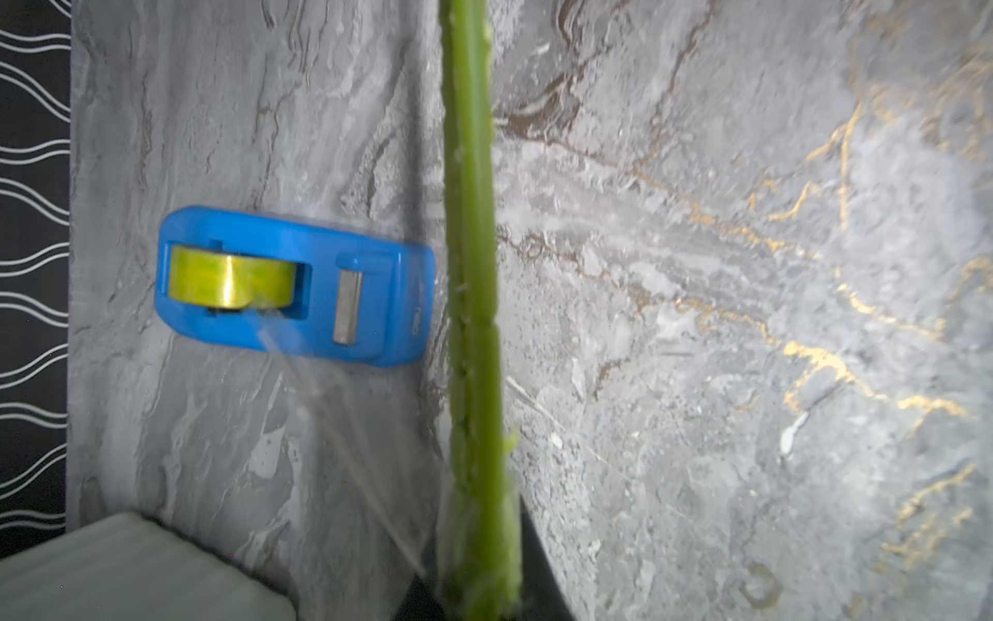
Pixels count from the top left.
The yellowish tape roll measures 2 centimeters across.
